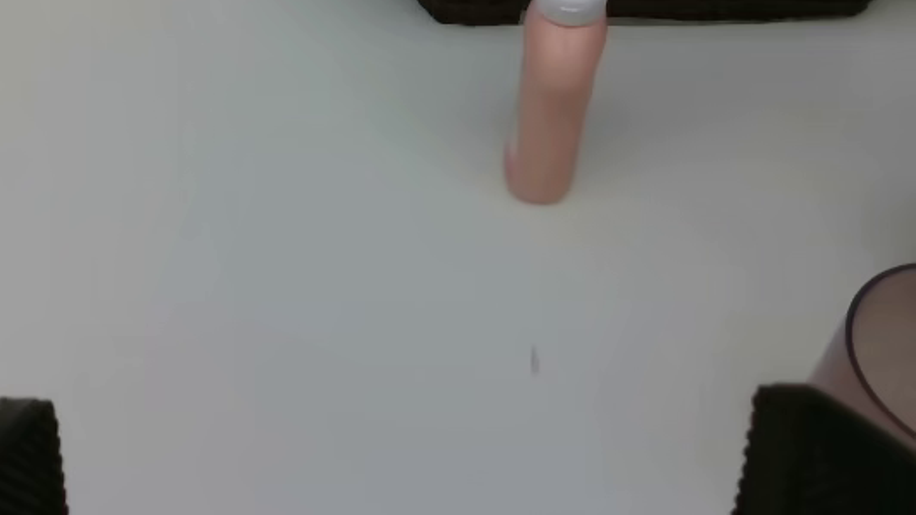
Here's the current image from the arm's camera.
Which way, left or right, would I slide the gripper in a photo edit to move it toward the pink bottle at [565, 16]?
right
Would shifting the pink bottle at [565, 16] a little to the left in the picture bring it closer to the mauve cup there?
no
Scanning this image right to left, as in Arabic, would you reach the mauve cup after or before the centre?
before
